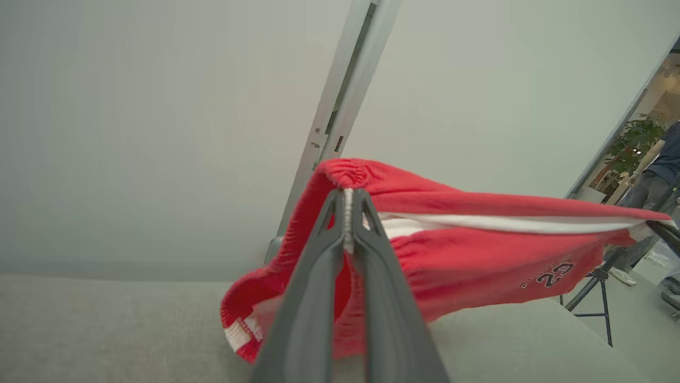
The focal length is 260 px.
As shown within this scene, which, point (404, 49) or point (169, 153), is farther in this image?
point (404, 49)

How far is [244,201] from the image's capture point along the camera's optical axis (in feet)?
1.646

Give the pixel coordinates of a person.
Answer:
(651, 181)

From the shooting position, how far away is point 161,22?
0.340 m

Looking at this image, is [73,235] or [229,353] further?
[73,235]

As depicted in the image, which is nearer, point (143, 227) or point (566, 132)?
point (143, 227)

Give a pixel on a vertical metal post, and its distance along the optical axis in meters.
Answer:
(345, 90), 0.469 meters

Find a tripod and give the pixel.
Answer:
(601, 274)

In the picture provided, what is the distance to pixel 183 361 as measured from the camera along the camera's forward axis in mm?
211

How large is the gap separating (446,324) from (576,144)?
29.56 inches

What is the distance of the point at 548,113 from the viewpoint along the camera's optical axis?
66.1cm

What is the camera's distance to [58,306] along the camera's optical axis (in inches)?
8.52

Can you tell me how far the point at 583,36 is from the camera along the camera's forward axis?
0.574 m

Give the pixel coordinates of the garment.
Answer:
(478,250)

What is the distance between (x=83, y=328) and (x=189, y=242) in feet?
1.007

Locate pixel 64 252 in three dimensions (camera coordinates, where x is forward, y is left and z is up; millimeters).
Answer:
(427, 485, -122)

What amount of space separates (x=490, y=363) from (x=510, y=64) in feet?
1.878

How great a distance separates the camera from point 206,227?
50.0 cm

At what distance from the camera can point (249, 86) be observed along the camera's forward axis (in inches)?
16.42

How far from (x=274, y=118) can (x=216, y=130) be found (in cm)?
9.8

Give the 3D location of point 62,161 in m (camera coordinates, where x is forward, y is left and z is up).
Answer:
(0.376, 0.428, 0.034)
